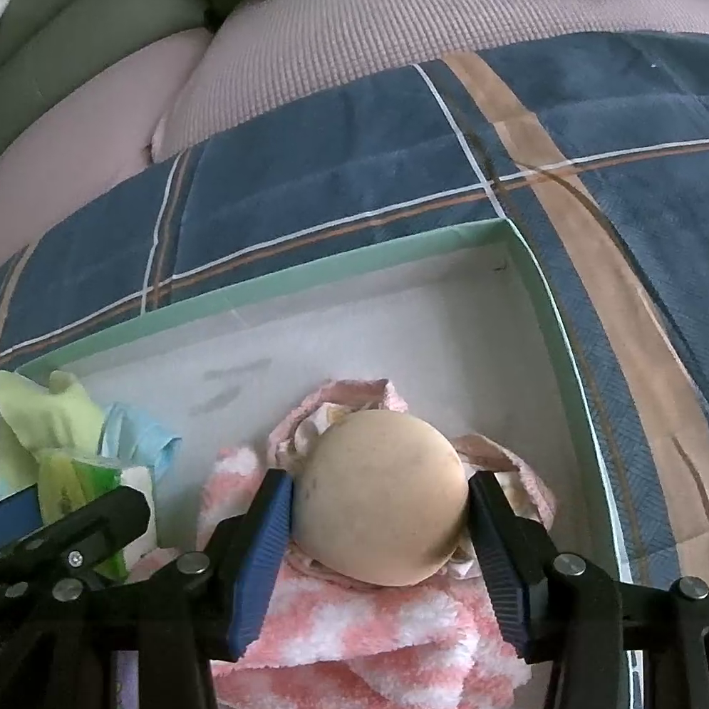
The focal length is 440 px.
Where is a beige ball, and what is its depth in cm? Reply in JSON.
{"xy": [383, 487], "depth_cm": 10.8}
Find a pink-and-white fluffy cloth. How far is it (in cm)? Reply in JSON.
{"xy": [351, 668], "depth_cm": 10.9}
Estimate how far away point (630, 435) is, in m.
0.136
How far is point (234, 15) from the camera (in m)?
0.485
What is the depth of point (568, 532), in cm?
12.5
